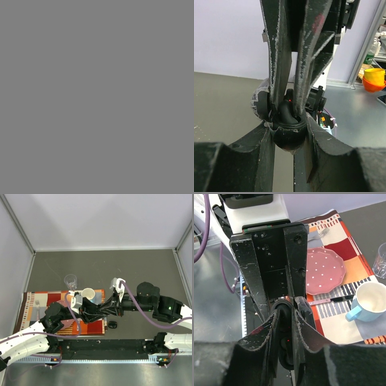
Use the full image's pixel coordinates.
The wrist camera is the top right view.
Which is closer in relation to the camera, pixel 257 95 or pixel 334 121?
pixel 257 95

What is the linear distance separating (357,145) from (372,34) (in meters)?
0.48

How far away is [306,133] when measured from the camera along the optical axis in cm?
10.5

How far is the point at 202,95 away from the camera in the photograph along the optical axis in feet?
1.99

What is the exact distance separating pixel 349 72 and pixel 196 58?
76.9cm

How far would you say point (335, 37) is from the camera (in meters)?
0.14

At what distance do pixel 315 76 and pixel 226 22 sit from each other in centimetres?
67.7

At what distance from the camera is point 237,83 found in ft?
2.33

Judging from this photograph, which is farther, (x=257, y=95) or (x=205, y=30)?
(x=205, y=30)

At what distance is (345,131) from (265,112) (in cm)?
50.3

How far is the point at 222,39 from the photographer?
2.317 ft

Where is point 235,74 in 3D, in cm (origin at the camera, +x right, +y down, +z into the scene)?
(-28.4, -11.1, 80.8)

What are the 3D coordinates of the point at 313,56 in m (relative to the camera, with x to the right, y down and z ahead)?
(0.016, -0.027, 0.106)

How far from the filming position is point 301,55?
98 millimetres

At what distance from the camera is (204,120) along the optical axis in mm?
512

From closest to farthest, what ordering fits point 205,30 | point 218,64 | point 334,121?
point 334,121
point 205,30
point 218,64

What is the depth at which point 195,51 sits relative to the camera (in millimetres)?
743

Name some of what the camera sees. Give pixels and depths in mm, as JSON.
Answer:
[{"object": "tiny black hook-curved earbud", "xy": [286, 112], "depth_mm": 109}, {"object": "black oval charging case", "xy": [288, 136], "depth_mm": 103}]
